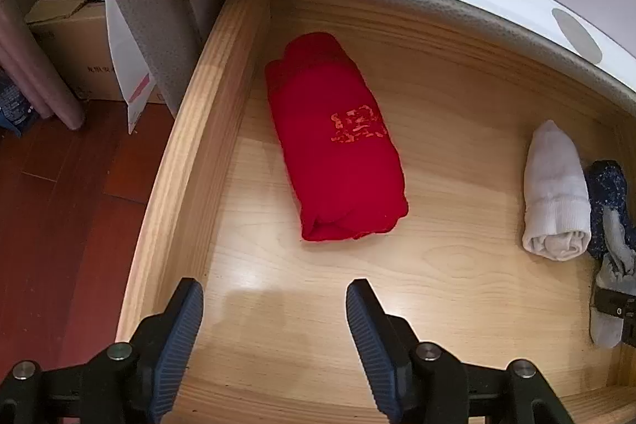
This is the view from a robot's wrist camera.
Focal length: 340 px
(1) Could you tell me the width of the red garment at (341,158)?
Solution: 6.0 cm
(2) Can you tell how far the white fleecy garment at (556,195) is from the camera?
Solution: 17.5 cm
